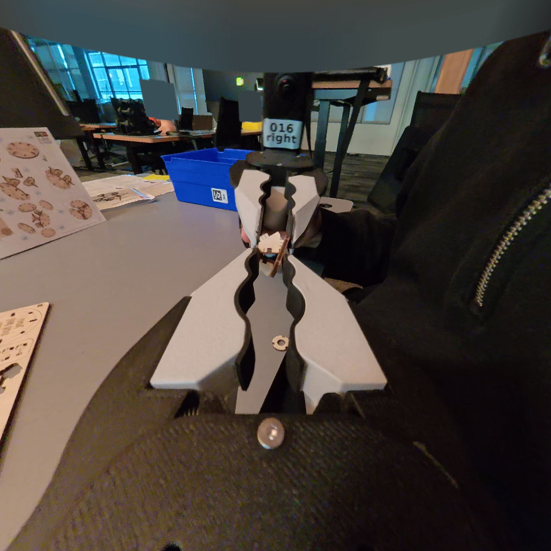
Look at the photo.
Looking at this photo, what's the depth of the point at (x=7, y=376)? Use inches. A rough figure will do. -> 8
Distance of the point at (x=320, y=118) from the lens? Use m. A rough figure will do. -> 1.53
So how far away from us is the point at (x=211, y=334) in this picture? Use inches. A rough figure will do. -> 3
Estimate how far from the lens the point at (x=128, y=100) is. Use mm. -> 2066
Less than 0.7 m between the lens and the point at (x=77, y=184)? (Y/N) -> Y
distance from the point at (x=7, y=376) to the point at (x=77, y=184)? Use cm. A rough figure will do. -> 38
